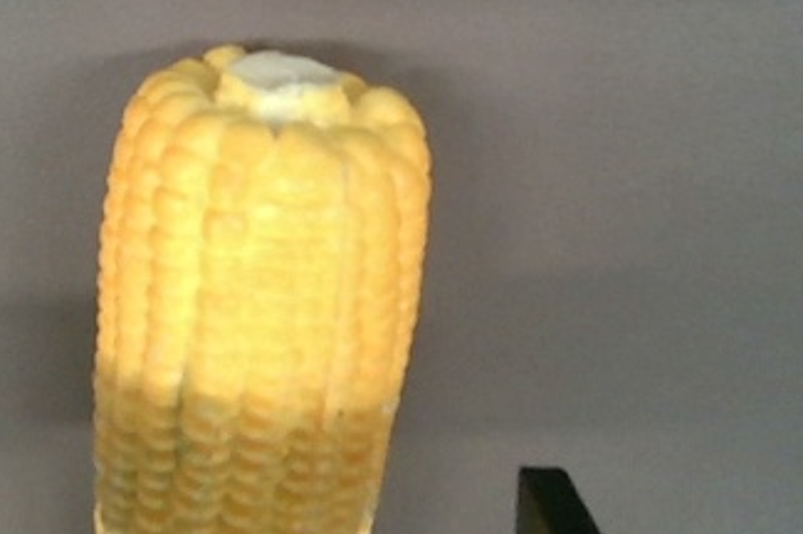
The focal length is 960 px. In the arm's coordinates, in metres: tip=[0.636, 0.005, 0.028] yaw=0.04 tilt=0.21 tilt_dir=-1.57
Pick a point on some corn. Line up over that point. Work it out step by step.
Corn: pixel (258, 288)
Where the gripper would land: (244, 488)
Gap right in the picture: about 0.004 m
Gap up in the picture: about 0.047 m
Picture right, in the arm's axes = (cos(yaw), sin(yaw)) = (cos(0.04), sin(0.04)) = (0.999, 0.040)
Picture up, in the arm's axes = (-sin(yaw), cos(yaw)) = (-0.040, 0.999)
Move = gap right * picture right + gap up * picture up = 0.004 * (0.999, 0.040) + 0.047 * (-0.040, 0.999) = (0.002, 0.047) m
Target = tip + move = (0.636, 0.005) + (0.002, 0.047) = (0.638, 0.052) m
Distance to move = sqrt(0.002^2 + 0.047^2) = 0.047 m
Lined up before the move (within 0.02 m)? 0.047 >= 0.02, so no
